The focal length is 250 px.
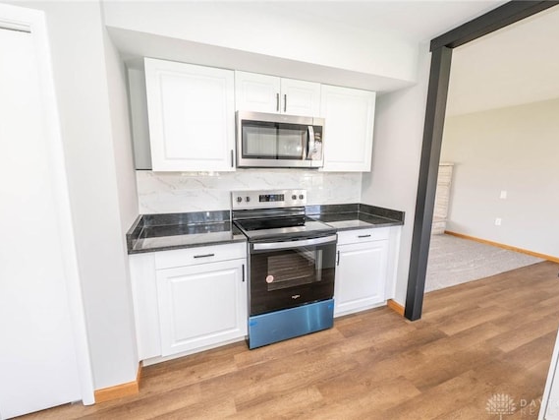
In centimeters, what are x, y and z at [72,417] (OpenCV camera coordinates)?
(-118, 118, 142)

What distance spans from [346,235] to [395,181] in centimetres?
75

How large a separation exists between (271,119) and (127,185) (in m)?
1.12

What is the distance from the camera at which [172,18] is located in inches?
55.1

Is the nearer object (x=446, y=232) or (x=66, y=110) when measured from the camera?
(x=66, y=110)

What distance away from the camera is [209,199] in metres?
2.21

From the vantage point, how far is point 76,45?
1203 millimetres

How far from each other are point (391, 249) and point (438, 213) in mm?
3549

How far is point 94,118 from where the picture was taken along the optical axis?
1274mm

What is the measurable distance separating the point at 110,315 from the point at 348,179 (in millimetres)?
2380

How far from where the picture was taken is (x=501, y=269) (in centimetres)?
349

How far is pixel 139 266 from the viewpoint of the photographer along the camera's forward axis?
1.59 m

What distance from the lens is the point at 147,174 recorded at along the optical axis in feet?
6.67

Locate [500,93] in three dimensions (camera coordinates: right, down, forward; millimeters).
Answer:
(3043, -1597, 3381)

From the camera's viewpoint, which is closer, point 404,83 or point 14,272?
point 14,272

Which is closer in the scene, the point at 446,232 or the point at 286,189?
the point at 286,189

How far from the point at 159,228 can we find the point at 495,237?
547 centimetres

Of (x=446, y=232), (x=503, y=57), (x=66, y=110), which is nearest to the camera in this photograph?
(x=66, y=110)

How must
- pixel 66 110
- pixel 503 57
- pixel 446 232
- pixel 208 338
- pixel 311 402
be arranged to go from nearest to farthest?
pixel 66 110 → pixel 311 402 → pixel 208 338 → pixel 503 57 → pixel 446 232

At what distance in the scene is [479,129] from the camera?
4553 mm

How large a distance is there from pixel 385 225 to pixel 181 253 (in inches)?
68.9

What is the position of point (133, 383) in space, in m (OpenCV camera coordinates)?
(-0.92, 1.08, 1.55)

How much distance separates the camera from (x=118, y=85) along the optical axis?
155 cm
